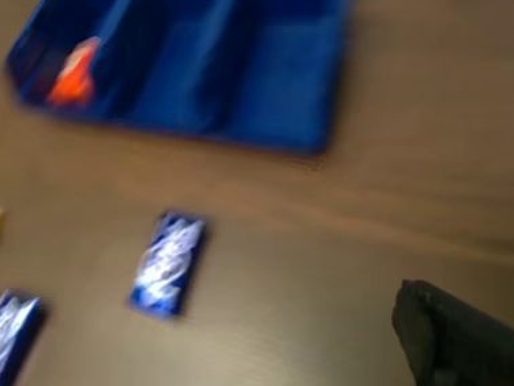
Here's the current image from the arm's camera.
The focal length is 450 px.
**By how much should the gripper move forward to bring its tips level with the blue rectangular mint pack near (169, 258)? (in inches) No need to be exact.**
7 in

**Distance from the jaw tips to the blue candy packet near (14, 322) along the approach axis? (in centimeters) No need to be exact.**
16 cm

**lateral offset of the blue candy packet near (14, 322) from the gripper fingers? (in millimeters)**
143 mm to the left

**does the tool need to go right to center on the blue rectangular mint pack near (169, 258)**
no

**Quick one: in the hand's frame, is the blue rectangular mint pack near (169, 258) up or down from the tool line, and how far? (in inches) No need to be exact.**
6 in down

